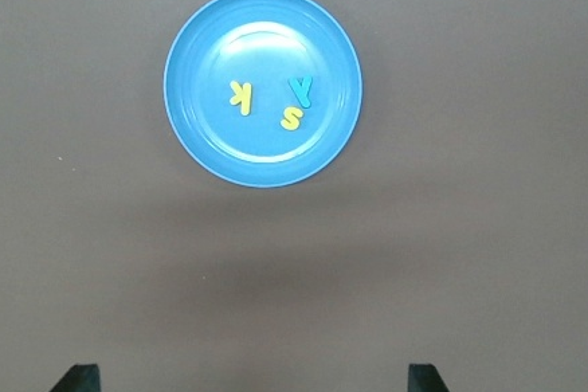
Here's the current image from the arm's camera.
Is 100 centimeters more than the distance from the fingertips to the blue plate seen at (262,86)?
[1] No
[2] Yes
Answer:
2
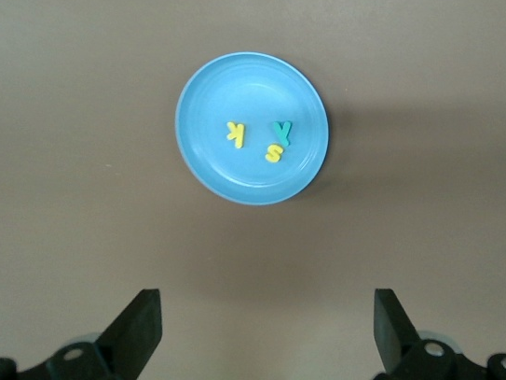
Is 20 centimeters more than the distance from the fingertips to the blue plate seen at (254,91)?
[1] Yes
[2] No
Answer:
2
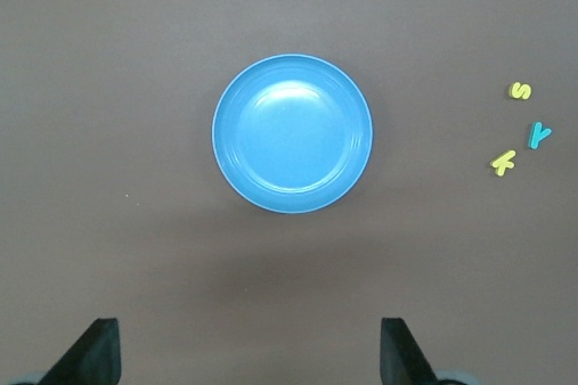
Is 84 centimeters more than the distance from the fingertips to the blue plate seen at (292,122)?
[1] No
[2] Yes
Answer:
2
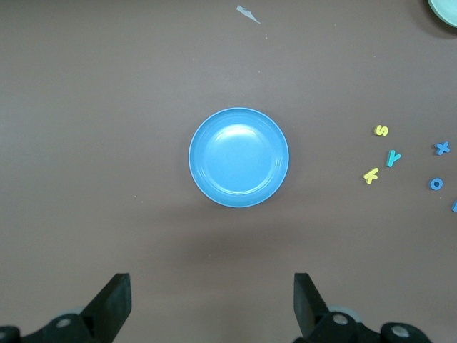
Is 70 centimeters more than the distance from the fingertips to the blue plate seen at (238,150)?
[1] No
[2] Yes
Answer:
2
